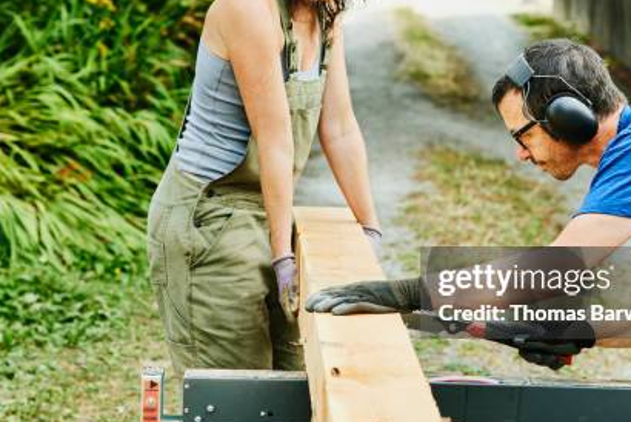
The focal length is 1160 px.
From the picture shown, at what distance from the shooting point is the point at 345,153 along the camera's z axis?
354cm

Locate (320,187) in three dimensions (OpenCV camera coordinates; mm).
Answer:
(43, -190, 9225)

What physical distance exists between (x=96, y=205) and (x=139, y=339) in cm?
180

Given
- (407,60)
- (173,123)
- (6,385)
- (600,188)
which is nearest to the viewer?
(600,188)

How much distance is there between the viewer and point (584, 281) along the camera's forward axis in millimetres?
2706

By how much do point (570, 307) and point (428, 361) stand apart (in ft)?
10.6

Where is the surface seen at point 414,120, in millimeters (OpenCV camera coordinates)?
(1011, -917, 11765)

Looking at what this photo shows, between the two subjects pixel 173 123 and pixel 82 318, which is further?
pixel 173 123

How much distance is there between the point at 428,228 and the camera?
8.19 metres

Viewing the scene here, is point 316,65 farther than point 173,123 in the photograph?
No

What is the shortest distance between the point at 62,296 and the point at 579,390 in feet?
13.8

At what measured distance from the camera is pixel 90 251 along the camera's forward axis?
725 centimetres

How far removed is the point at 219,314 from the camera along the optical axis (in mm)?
3293

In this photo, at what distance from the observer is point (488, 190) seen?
9.17 meters

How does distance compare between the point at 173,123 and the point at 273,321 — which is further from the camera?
the point at 173,123

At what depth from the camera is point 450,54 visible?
15.5m

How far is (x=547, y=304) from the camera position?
276 centimetres

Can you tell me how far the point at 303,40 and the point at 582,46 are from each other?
790 millimetres

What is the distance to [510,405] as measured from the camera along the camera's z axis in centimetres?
287

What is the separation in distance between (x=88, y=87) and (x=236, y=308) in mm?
5554

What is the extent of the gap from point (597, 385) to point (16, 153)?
595 cm

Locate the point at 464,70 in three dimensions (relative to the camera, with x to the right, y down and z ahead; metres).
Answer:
(1.88, -1.78, 14.57)

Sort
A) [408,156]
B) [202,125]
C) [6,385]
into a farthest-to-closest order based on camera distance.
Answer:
1. [408,156]
2. [6,385]
3. [202,125]
